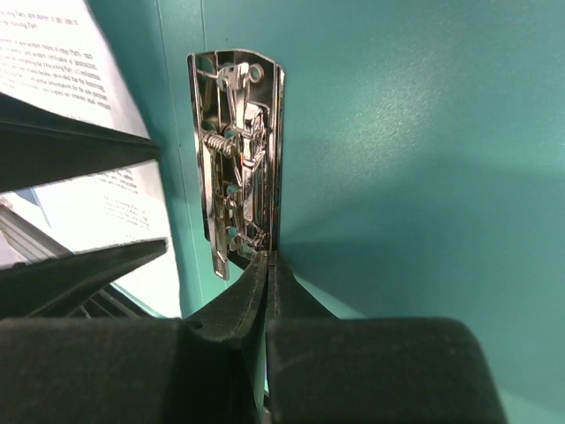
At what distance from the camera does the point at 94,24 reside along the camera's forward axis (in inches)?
5.57

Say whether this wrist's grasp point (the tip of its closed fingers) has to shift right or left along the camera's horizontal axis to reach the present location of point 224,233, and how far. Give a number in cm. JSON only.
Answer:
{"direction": "left", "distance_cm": 2.1}

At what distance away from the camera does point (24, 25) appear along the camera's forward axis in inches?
6.86

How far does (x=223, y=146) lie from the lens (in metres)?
0.132

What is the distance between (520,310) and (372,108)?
6.9cm

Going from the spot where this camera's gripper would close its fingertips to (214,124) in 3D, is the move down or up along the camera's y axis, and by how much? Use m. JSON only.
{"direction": "up", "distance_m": 0.053}

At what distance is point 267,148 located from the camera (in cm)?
12.0

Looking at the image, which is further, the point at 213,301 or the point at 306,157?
the point at 306,157

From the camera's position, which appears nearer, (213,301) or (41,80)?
(213,301)

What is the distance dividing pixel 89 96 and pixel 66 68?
1.8cm

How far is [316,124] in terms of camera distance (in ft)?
0.344

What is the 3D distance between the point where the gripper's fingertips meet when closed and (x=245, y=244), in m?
0.013

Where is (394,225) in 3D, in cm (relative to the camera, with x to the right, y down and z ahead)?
(3.3, 0.4, 10.6)

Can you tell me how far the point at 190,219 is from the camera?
172mm

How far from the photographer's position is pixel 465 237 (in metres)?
0.094

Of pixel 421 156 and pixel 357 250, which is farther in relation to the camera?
pixel 357 250

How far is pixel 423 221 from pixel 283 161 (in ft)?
0.161

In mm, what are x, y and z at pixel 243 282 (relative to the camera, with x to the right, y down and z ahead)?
(-13, 21, 106)

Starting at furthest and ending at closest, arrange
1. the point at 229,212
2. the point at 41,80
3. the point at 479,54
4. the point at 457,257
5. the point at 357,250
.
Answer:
the point at 41,80, the point at 229,212, the point at 357,250, the point at 457,257, the point at 479,54

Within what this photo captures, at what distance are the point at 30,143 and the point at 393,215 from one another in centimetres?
12.1

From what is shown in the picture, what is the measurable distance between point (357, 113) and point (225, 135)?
5.4cm

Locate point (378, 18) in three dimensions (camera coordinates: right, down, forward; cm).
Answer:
(2.2, -4.6, 8.1)

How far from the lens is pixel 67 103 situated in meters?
0.188

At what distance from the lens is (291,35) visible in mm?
96

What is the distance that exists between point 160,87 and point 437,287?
0.412 ft

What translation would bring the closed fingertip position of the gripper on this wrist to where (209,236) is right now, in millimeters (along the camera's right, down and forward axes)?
(-30, -9, 16)

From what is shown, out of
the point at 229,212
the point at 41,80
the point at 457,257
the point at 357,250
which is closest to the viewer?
the point at 457,257
